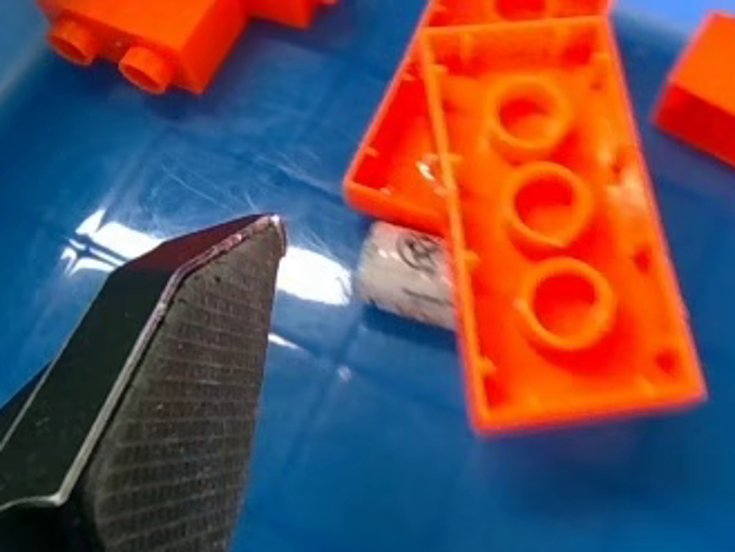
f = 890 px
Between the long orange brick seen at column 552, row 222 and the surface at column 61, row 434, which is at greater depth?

The long orange brick seen at column 552, row 222

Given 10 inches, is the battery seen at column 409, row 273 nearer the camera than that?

Yep

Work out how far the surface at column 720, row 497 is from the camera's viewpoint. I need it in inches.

Roughly 5.4 inches

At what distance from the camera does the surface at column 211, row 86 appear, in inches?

Roughly 6.7 inches

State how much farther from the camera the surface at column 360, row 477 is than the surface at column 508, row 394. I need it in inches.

Roughly 0.9 inches

